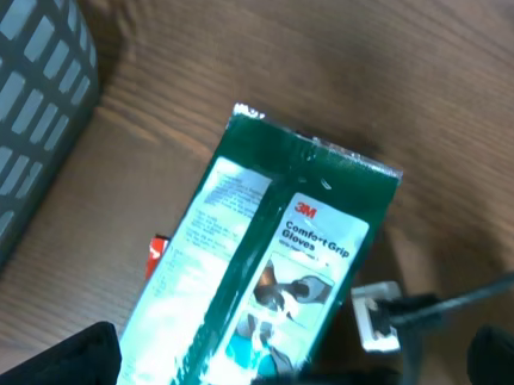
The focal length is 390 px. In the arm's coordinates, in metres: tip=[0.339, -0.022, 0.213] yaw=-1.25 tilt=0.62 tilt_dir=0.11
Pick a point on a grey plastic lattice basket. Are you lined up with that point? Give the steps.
Grey plastic lattice basket: pixel (4, 75)
Spot straight below the gripper: (249, 291)
Offset right in the image ≈ -0.132 m
Offset up in the image ≈ 0.114 m
Image right, in the arm's axes = (cos(yaw), sin(yaw)) = (cos(-1.25), sin(-1.25)) = (0.315, -0.949)
Image up, in the arm's axes = (-sin(yaw), cos(yaw)) = (0.949, 0.315)
Move = offset right × image right + offset up × image up = -0.132 × (0.315, -0.949) + 0.114 × (0.949, 0.315) = (0.067, 0.161) m
Target = tip + move = (0.339, -0.022) + (0.067, 0.161) = (0.406, 0.139) m
Distance to move = √(0.067² + 0.161²) = 0.174 m
Lined up (within 0.02 m)? 0.174 ≥ 0.02, so no
